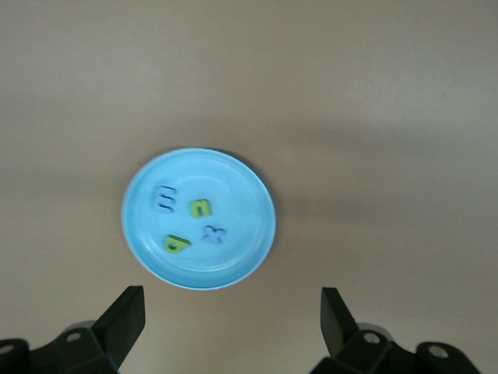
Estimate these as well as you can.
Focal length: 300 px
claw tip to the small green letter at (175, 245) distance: 28.1 centimetres
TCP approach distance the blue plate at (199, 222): 25.3 centimetres
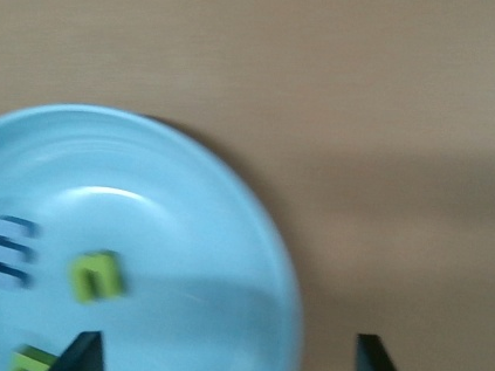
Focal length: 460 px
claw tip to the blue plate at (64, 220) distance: 11.8 centimetres
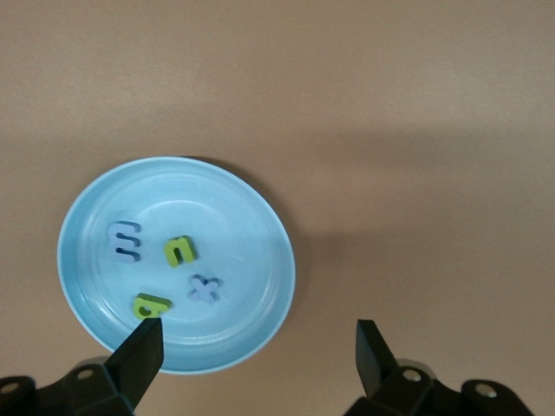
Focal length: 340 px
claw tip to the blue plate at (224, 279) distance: 14.8 centimetres
